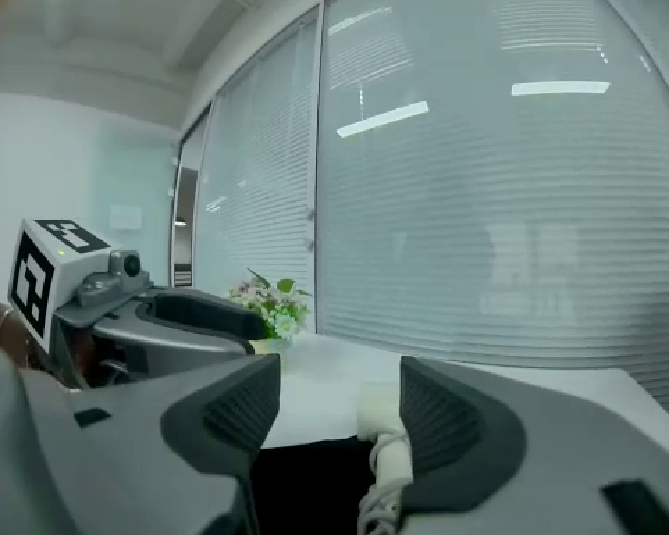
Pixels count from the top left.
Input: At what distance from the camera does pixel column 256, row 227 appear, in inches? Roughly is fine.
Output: 33 in
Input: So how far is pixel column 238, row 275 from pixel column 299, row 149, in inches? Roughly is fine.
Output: 24 in
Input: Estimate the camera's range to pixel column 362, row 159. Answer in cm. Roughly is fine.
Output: 56 cm
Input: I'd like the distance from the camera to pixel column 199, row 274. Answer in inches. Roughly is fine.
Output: 49 in
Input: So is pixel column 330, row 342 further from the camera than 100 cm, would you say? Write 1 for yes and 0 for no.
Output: 0
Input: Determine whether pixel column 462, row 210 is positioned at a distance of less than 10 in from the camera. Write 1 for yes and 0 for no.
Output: 0
